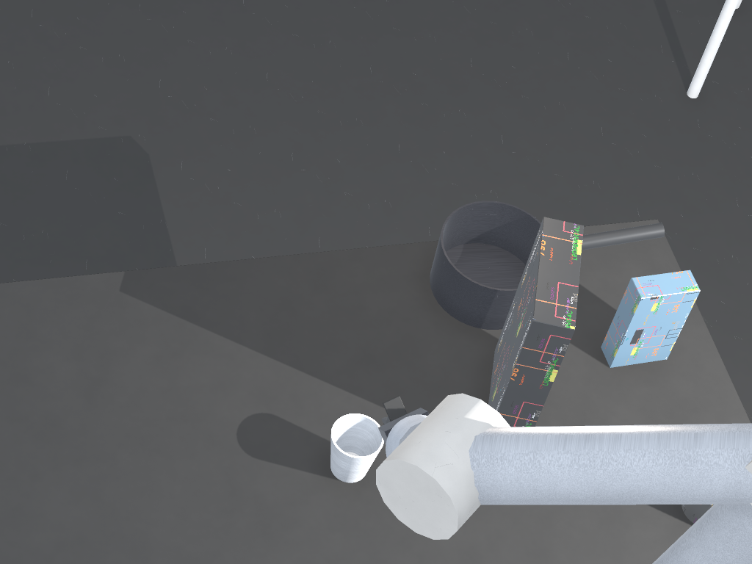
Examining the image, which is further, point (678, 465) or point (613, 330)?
point (613, 330)

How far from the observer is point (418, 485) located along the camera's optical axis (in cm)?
178.2

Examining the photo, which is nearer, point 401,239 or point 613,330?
point 613,330

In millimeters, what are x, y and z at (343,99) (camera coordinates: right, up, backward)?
(-76, 424, -4300)

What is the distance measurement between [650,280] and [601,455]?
0.883 m

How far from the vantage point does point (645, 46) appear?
459.6cm

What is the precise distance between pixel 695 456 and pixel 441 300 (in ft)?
3.339

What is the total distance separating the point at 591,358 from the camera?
8.863ft

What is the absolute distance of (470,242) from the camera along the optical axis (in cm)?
279.6

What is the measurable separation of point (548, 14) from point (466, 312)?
207.7 cm

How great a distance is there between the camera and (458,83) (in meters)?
4.400

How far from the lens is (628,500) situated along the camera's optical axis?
1754 mm

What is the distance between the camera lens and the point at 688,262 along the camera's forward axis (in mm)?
4161

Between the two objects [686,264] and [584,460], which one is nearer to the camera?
[584,460]

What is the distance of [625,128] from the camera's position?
439.9 cm

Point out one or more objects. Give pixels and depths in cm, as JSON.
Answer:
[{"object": "cup", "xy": [354, 446], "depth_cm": 251.3}]

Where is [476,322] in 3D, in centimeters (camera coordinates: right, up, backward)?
(14.7, -5.9, -269.2)

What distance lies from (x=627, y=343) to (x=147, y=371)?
0.684m
